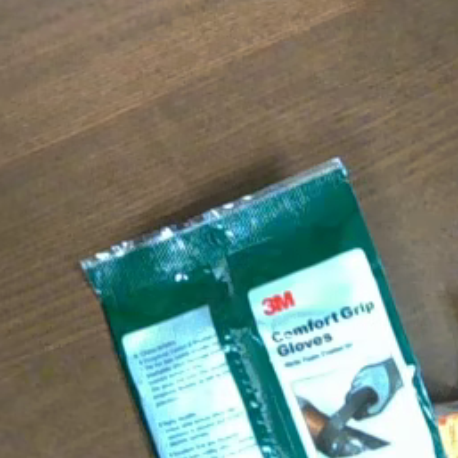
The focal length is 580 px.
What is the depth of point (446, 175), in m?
0.313
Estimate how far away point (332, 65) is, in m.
0.322
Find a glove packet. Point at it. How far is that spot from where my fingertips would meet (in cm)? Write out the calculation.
Where the fingertips would meet: at (248, 396), depth ≈ 9.5 cm
Glove packet: at (296, 343), depth ≈ 27.2 cm
Ahead = object depth - fingertip depth = 27.2 - 9.5 = 17.7 cm
Right of the fingertips ≈ 2.1 cm
Down from the fingertips ≈ 3.7 cm
Distance = √(ahead² + right² + down²) = √(17.7² + 2.1² + 3.7²) = 18.2 cm
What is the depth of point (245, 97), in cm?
31.9
